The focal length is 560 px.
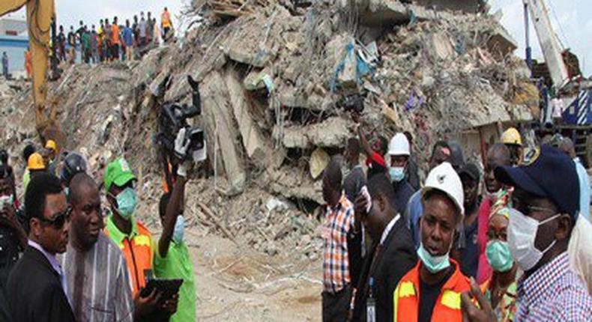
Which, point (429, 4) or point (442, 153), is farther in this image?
point (429, 4)

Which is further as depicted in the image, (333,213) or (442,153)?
(442,153)

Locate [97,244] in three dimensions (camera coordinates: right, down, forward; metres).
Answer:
(-1.04, 0.44, 2.94)

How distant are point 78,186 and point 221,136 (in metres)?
7.98

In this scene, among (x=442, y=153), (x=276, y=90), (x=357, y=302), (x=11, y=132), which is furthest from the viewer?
(x=11, y=132)

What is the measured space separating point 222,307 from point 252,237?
2519 millimetres

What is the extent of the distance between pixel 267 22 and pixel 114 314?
9491 millimetres

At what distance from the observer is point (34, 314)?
223 cm

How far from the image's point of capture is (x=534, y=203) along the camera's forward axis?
76.7 inches

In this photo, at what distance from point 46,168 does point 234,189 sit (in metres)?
4.52

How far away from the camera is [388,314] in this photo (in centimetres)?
290

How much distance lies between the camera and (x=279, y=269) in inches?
345

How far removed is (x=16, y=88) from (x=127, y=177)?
81.3 feet

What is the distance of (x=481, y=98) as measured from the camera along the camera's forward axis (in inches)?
451

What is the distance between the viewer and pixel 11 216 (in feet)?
14.7

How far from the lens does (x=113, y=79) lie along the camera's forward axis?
18.5m

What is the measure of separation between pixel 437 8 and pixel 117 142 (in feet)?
28.1

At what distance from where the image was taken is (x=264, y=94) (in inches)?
427

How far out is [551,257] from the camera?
1.93 m

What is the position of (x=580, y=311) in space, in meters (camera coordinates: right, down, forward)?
(0.85, 0.45, 1.69)

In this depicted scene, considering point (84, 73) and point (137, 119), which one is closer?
point (137, 119)

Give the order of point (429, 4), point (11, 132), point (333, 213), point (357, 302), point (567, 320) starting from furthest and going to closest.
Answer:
point (11, 132) > point (429, 4) > point (333, 213) > point (357, 302) > point (567, 320)

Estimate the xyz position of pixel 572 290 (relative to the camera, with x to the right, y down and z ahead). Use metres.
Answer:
(0.87, 0.41, 1.77)
